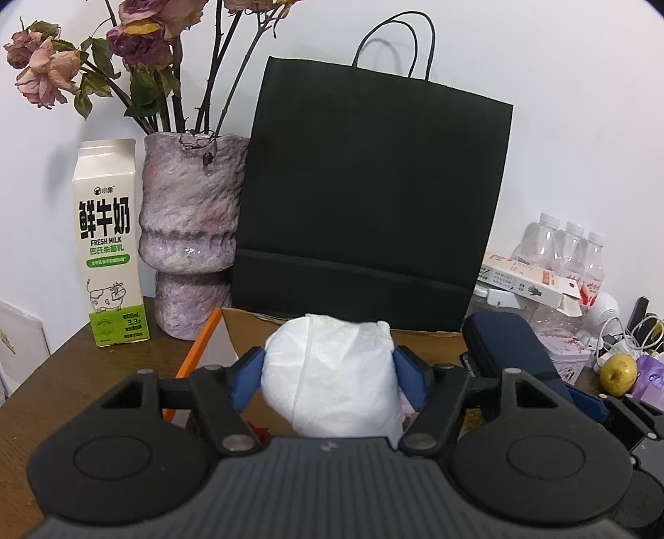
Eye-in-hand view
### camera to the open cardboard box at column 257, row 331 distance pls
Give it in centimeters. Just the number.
30.7

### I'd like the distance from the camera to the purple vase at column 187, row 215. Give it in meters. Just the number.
0.280

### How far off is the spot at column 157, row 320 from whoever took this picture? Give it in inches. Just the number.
13.8

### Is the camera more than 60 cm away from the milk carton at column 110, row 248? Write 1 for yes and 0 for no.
0

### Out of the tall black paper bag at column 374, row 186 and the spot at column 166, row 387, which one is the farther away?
tall black paper bag at column 374, row 186

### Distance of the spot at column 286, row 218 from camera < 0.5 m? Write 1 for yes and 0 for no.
1

